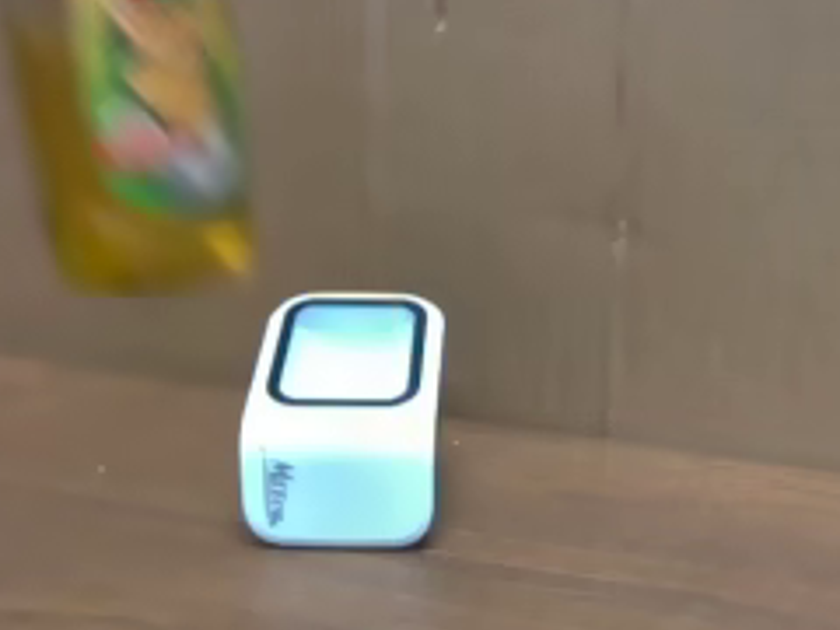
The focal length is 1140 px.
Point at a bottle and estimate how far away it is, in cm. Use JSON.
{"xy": [110, 1], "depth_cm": 29.3}
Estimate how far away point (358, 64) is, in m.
0.623
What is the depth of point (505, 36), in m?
0.589
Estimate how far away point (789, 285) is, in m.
0.591
